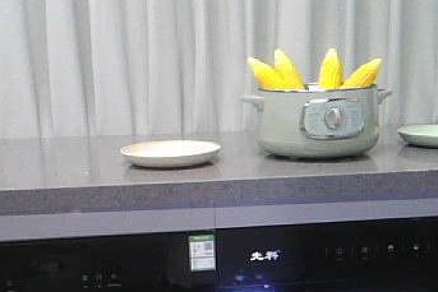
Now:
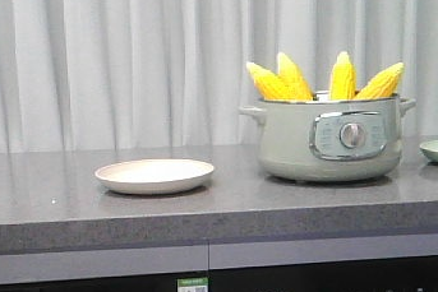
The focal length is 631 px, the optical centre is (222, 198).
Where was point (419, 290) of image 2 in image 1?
[390, 247]
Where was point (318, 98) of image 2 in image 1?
[309, 88]
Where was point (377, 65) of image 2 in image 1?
[364, 60]
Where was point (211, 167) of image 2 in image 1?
[217, 146]
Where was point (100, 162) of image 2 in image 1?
[121, 143]
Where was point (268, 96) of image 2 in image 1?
[266, 86]
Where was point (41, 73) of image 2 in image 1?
[69, 66]
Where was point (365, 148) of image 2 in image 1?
[346, 129]
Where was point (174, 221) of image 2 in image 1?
[187, 187]
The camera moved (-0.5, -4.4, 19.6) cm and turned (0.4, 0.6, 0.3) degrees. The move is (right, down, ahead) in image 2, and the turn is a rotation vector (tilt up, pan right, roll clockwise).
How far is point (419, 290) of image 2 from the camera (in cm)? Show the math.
Match in image 1: (390, 247)
Lens distortion: small
Without the rotation = (390, 247) rotated by (-0.4, -0.6, -0.3) degrees = (383, 250)
Parallax in y = 250 - 290 = -40 px
Pixels from centre = 250 - 198 = 52 px
Depth = (focal length · move down - pixels from centre · move ahead) / parallax = (631 · (-4.4) - 52 · 19.6) / (-40) = (-2776.4 - 1019.2) / (-40) = -3795.6 / (-40) = 94.9 cm
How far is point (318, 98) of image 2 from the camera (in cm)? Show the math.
Match in image 1: (309, 88)
Lens distortion: small
Without the rotation = (309, 88) rotated by (-0.4, -0.6, -0.3) degrees = (302, 92)
Parallax in x = 302 - 318 = -16 px
Pixels from centre = 302 - 222 = 80 px
Depth = (focal length · move right - pixels from centre · move ahead) / parallax = (631 · (-0.5) - 80 · 19.6) / (-16) = (-315.5 - 1568) / (-16) = -1883.5 / (-16) = 117.7 cm
